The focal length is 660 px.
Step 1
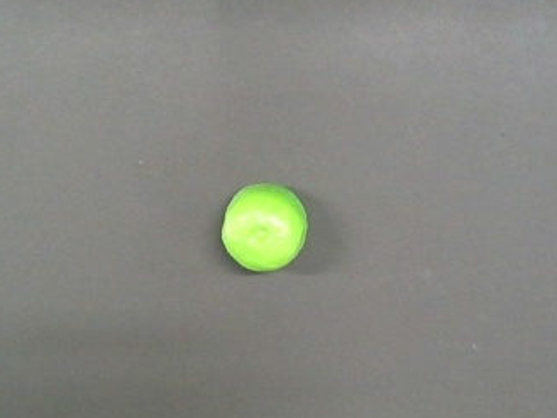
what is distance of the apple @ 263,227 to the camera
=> Roughly 55.7 centimeters.
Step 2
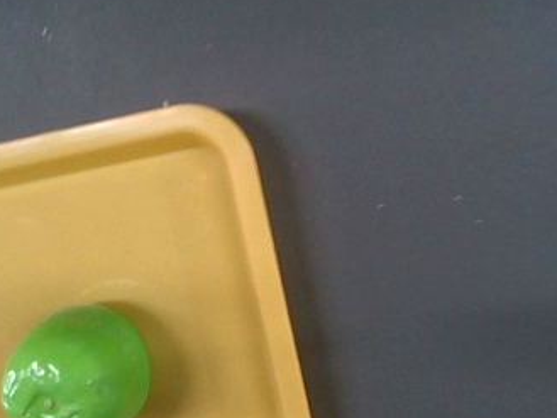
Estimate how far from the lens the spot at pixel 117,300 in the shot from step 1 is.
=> Roughly 64.9 centimeters.
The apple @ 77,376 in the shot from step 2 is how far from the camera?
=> Roughly 33.5 centimeters.
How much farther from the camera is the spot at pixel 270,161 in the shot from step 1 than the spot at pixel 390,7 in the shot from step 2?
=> 27.1 centimeters.
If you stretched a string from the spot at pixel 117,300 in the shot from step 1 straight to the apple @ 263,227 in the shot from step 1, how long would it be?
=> Roughly 18.7 centimeters.
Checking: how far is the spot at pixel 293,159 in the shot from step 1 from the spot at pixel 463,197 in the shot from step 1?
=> Roughly 16.3 centimeters.
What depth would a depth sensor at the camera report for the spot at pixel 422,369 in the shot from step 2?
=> Roughly 38.0 centimeters.
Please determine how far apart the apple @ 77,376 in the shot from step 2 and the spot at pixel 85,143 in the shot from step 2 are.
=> Roughly 12.3 centimeters.
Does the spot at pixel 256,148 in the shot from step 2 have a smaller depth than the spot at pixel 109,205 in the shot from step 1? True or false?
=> True.
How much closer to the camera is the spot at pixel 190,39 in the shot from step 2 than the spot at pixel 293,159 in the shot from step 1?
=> 25.4 centimeters.
